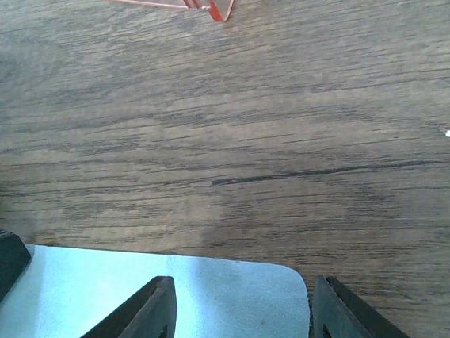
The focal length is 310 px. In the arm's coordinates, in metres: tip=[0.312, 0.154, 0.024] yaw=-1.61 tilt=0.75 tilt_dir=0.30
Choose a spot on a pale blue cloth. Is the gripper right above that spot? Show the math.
Pale blue cloth: at (243, 312)
Spot straight below the gripper: (254, 292)
Error right in the image ≈ -0.004 m
Error up in the image ≈ -0.006 m
Image right, in the arm's axes = (cos(yaw), sin(yaw)) = (cos(-1.61), sin(-1.61)) = (-0.039, -0.999)
Image up, in the arm's axes = (-sin(yaw), cos(yaw)) = (0.999, -0.039)
Move = error right × image right + error up × image up = -0.004 × (-0.039, -0.999) + (-0.006) × (0.999, -0.039) = (-0.006, 0.004) m
New position = tip + move = (0.312, 0.154) + (-0.006, 0.004) = (0.306, 0.158) m
Length of the move = √((-0.006)² + 0.004²) = 0.007 m
Lined up (within 0.02 m)? 0.007 < 0.02, so yes
